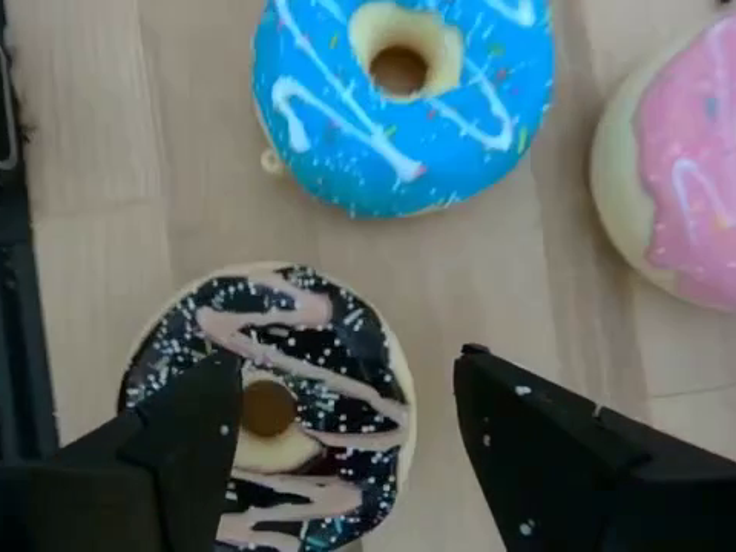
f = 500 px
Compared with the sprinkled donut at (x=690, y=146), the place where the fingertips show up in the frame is lower.
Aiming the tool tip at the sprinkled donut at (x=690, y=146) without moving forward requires 88 millimetres right and 43 millimetres up.
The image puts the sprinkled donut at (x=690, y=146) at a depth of 124 millimetres.
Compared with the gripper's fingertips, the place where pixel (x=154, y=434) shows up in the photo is lower.
